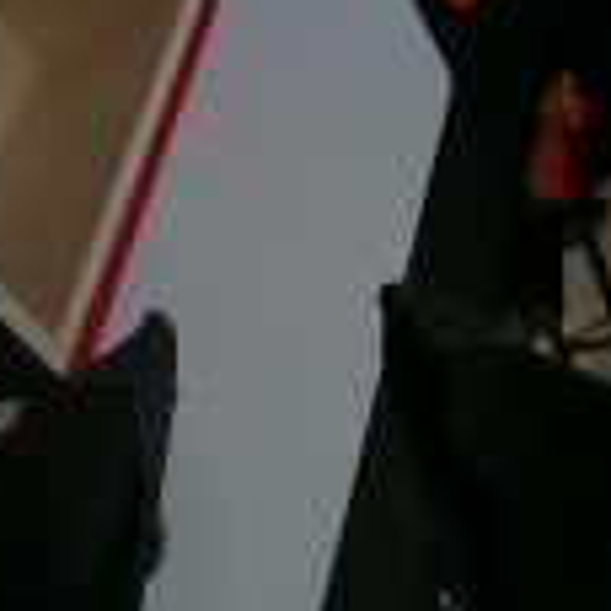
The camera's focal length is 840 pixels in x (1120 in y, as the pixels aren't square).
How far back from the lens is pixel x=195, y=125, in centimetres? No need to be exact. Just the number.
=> 38
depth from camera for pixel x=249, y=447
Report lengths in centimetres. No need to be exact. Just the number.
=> 39
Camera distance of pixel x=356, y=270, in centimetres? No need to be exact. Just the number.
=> 46
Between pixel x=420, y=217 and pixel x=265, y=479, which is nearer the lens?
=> pixel x=265, y=479
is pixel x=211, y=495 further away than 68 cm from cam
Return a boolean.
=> False
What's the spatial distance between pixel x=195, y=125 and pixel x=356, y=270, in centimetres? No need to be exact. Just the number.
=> 12
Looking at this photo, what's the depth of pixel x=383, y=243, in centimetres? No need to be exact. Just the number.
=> 48
